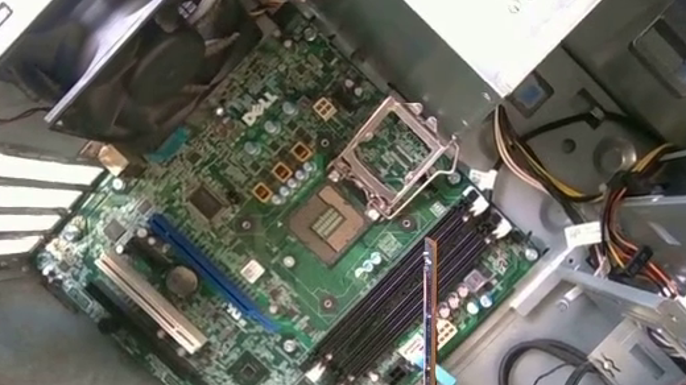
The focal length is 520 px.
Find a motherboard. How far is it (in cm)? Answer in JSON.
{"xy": [252, 266], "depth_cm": 34.6}
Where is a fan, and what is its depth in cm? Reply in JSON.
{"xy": [141, 38], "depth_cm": 20.8}
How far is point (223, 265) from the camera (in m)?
0.346
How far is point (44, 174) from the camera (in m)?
0.288
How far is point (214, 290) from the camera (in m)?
0.348
